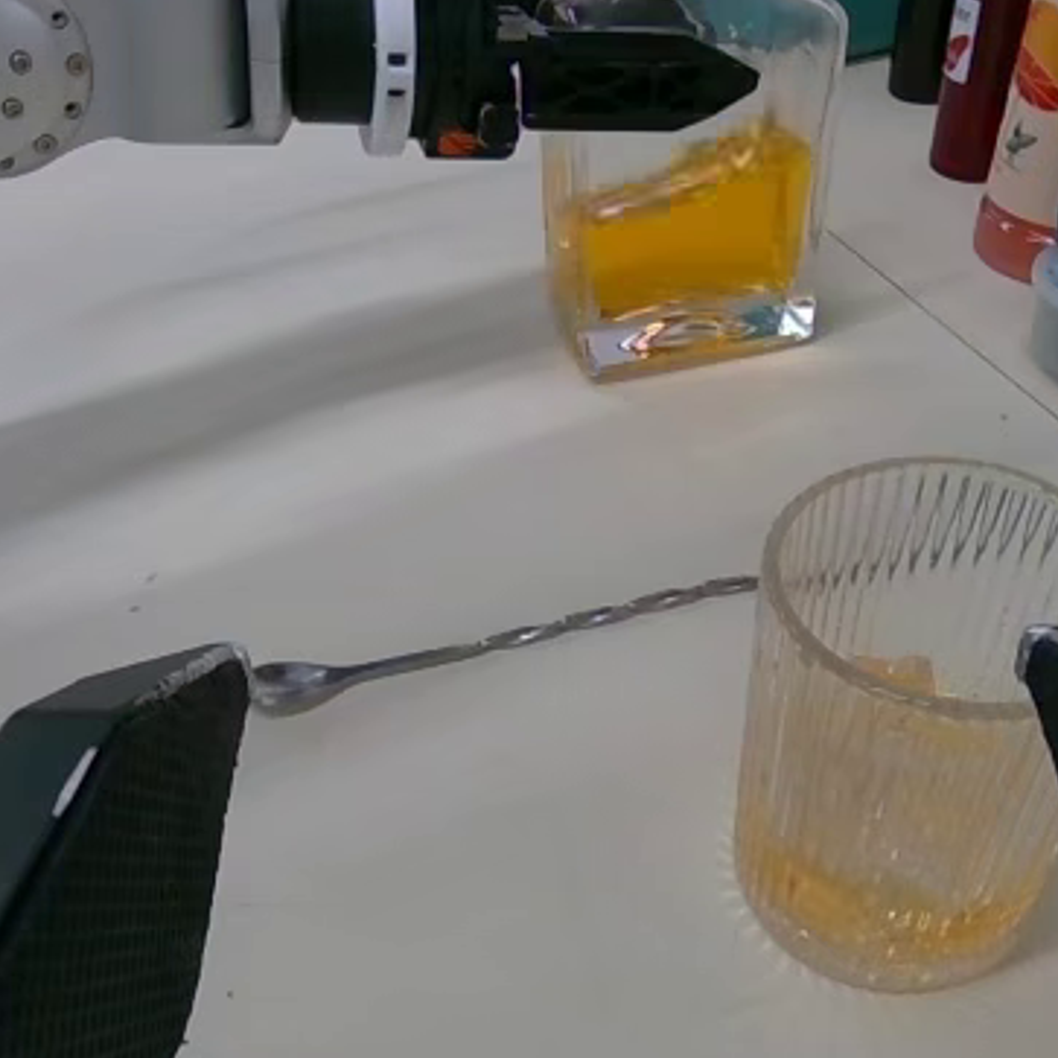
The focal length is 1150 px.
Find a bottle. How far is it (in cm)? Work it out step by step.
Pixel: (683, 231)
Endpoints: (543, 143), (826, 137)
Span in the image = sqrt((826 - 543)^2 + (143 - 137)^2) = 283 px
Actual span: about 9.3 cm
Distance from the camera = focal length * actual span / span in the image = 1150 * 9.3 / 283 = 37.8 cm
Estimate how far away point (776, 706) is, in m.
0.21
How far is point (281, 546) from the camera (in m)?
0.35
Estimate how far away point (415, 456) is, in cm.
38.4
